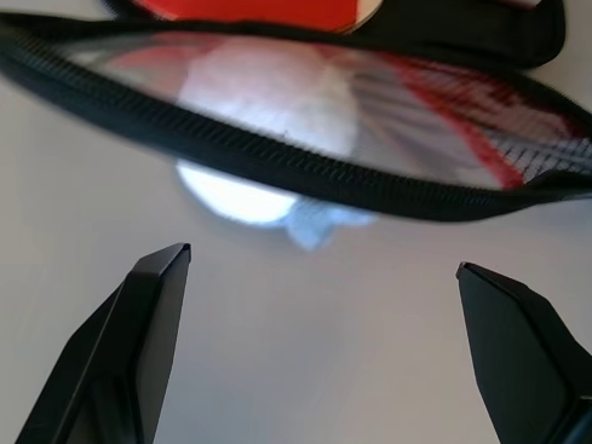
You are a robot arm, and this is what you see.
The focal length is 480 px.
- What's nearer the camera in this picture, the surface at (293, 9) or the surface at (539, 345)? Tell me briefly.
- Going with the surface at (539, 345).
- please estimate depth for the surface at (141, 409)
Tell me briefly.
- Depth: 82 mm.
- How much distance separates the camera from the surface at (166, 295)? Answer in a sentence.
- It's 102 mm away.
- how far away is the surface at (325, 26) from the camera in this shot
Tell me briefly.
- Around 271 mm.
- What depth would a depth sensor at the camera report for the surface at (76, 414)? Answer in a sentence.
- I'd say 68 mm.
- What's the distance between the surface at (166, 295) and the surface at (539, 345)? Tell me briefly.
- ~75 mm
- Need depth of the surface at (513, 326) from the camera. Tell me briefly.
- Roughly 99 mm from the viewpoint.
